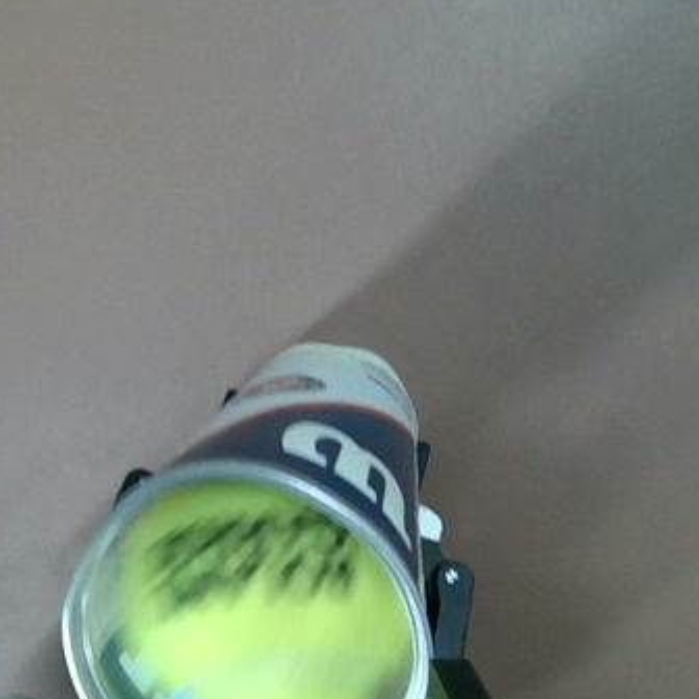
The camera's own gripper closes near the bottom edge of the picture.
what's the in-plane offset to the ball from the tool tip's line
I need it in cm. right by 1.5 cm; up by 1.5 cm
